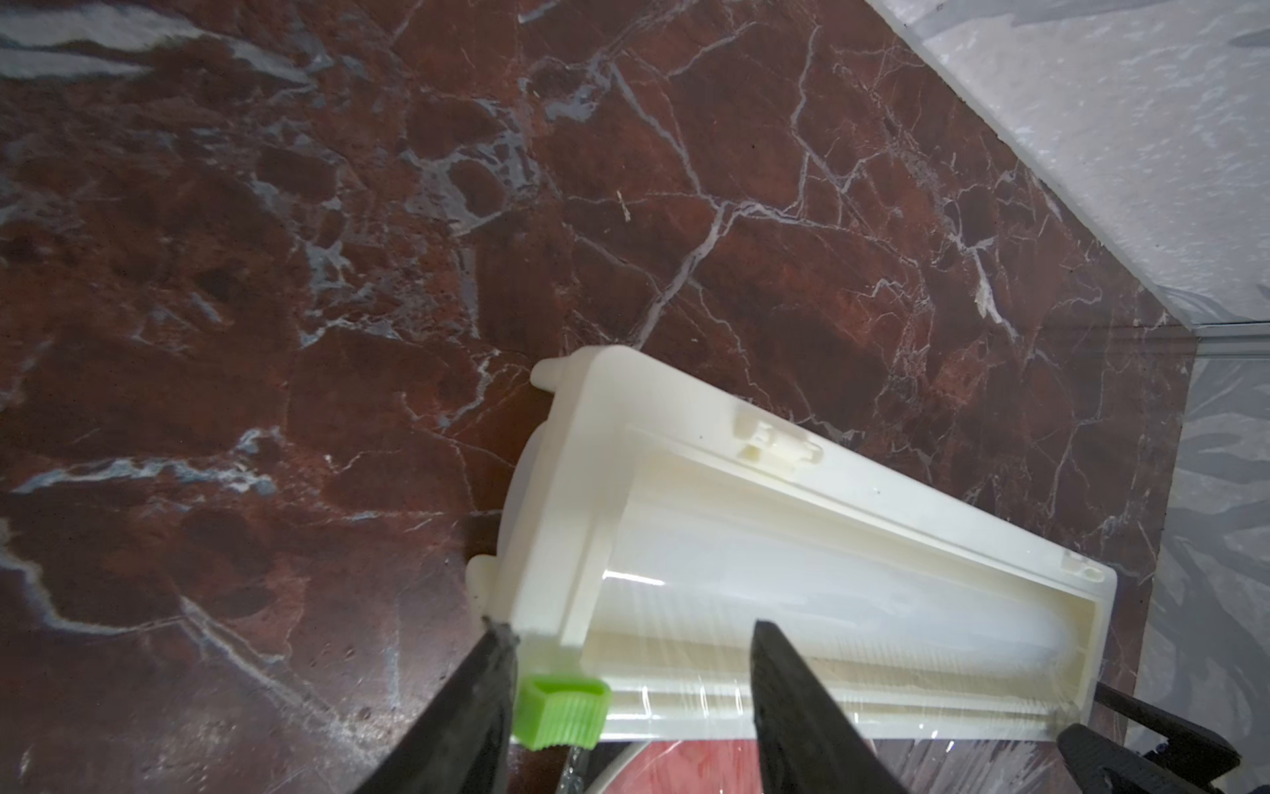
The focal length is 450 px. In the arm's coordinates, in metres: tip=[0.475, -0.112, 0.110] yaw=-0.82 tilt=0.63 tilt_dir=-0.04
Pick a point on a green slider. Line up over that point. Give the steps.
Green slider: pixel (562, 704)
Spot straight below the gripper: (601, 610)
Error right in the picture ≈ -0.012 m
Error up in the picture ≈ -0.015 m
Picture right, in the arm's axes = (cos(yaw), sin(yaw)) = (cos(-0.82), sin(-0.82)) = (0.682, -0.731)
Picture up, in the arm's axes = (-sin(yaw), cos(yaw)) = (0.731, 0.682)
Move = error right · picture right + error up · picture up = -0.012 · (0.682, -0.731) + (-0.015) · (0.731, 0.682) = (-0.019, -0.001) m
New position = tip + move = (0.475, -0.112) + (-0.019, -0.001) = (0.456, -0.113) m
Distance to move = √((-0.019)² + (-0.001)²) = 0.019 m
Lined up to begin with (within 0.02 m)? 0.019 < 0.02, so yes
